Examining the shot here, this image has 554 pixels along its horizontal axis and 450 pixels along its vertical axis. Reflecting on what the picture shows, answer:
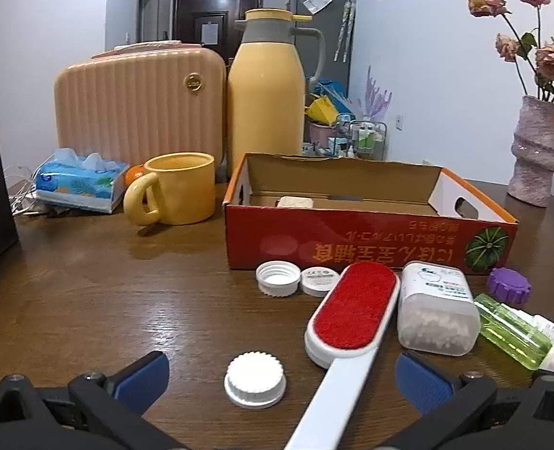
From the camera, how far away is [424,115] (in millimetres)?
1649

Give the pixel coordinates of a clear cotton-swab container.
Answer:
[435, 311]

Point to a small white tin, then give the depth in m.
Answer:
(319, 281), 0.333 m

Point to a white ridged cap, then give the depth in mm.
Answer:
(255, 380), 212 mm

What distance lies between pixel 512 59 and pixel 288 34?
0.507m

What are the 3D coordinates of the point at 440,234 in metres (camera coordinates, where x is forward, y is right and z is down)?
(0.343, 0.169, 0.007)

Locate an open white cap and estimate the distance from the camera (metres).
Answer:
[278,278], 0.323 metres

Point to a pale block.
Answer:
(296, 202)

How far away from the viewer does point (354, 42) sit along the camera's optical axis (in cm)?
275.0

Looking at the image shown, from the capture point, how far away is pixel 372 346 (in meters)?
0.232

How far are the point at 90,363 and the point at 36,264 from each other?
20.2 cm

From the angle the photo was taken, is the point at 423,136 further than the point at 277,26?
Yes

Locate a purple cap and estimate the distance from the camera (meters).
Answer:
(509, 286), 0.320 meters

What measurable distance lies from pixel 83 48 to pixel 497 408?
9.956 feet

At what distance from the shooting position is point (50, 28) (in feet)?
6.914

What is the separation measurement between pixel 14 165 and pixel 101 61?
2.866 m

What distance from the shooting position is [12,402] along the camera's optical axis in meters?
0.068

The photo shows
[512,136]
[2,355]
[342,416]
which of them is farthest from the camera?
[512,136]

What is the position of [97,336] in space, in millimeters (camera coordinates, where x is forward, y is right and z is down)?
(261, -152, 89)

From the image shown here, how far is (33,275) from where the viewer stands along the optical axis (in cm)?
33.6

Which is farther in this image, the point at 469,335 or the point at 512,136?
the point at 512,136

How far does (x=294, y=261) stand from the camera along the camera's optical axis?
0.357 meters

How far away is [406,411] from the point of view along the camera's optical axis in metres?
0.205
